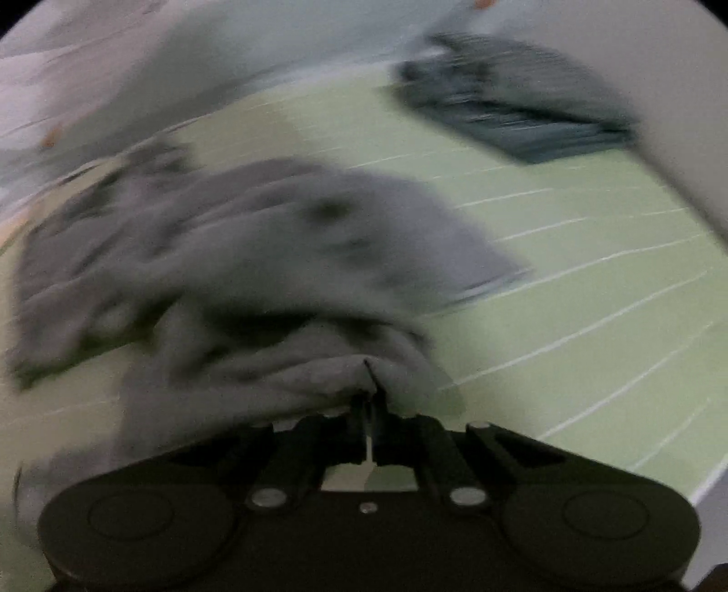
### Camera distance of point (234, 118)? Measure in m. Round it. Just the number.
0.43

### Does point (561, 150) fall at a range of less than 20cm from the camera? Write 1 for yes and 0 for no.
0

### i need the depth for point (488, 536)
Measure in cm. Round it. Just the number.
4

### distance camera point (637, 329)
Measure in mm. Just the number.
188

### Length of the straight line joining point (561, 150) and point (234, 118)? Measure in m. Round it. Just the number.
0.46

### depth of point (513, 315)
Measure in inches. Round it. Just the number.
8

